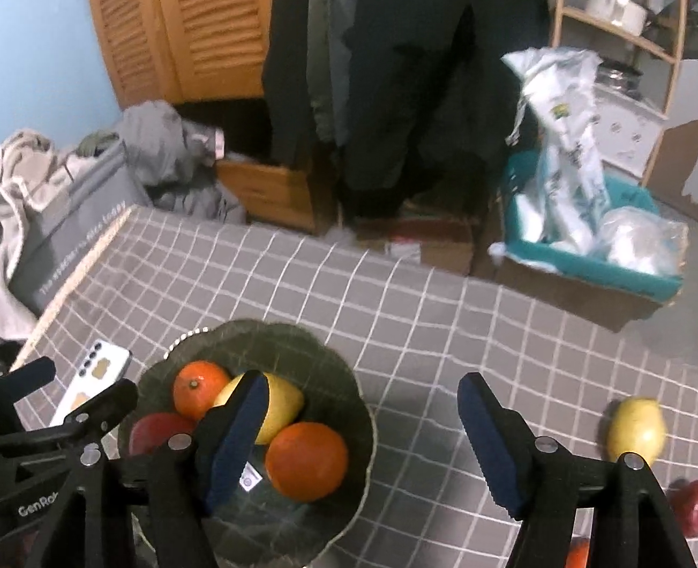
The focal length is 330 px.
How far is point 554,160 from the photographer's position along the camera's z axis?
41.5 centimetres

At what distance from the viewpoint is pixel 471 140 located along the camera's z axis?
51.5 centimetres

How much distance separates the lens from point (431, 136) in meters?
0.562

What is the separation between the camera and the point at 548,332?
30.2 cm

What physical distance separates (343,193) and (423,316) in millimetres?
617

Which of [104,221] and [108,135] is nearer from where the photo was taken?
[104,221]

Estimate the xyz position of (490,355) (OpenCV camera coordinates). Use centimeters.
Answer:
(13.6, 6.8, 29.1)

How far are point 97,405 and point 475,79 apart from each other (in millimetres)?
603

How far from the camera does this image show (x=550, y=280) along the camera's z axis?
45.1 cm

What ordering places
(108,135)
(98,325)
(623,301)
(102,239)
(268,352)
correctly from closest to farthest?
(268,352)
(98,325)
(623,301)
(102,239)
(108,135)

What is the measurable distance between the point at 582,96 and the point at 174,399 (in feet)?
2.356

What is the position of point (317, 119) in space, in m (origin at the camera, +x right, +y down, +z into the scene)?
(-0.059, -0.302, 0.555)

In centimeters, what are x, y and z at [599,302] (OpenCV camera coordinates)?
(42.3, 2.8, 44.1)

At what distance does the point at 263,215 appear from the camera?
37.70 inches

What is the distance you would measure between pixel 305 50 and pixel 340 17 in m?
0.094

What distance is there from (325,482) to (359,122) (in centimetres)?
48.8

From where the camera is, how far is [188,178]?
0.760 meters

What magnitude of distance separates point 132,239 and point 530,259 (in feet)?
2.061

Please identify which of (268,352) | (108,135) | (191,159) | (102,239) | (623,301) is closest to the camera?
(268,352)

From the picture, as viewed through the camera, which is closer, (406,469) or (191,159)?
(406,469)

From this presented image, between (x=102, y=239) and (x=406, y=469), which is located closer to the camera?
(x=406, y=469)

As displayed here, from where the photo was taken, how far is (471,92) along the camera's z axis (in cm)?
46.5

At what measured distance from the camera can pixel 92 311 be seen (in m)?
0.381
